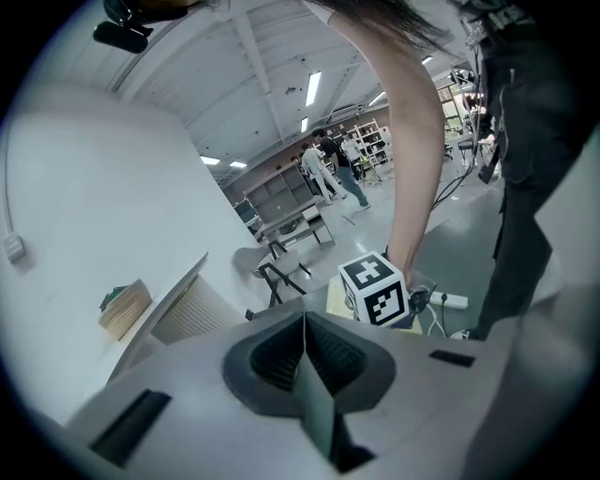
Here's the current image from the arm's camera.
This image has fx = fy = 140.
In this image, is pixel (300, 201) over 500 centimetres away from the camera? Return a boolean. false
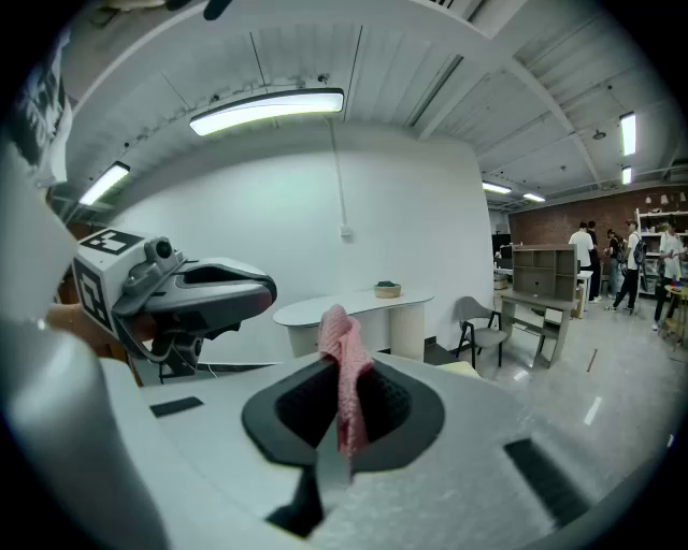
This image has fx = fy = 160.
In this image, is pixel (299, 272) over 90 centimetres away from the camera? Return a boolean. true
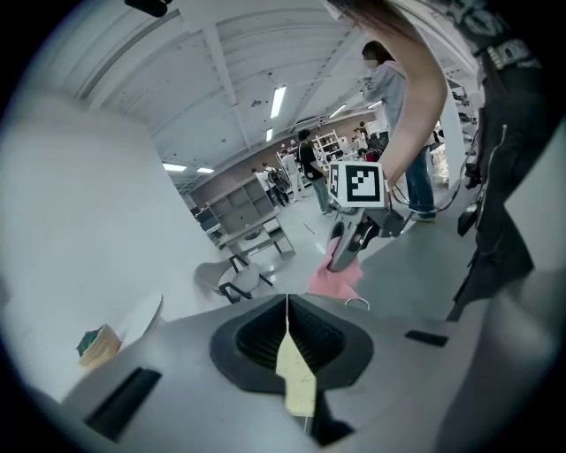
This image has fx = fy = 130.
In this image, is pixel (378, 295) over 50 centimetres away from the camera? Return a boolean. true
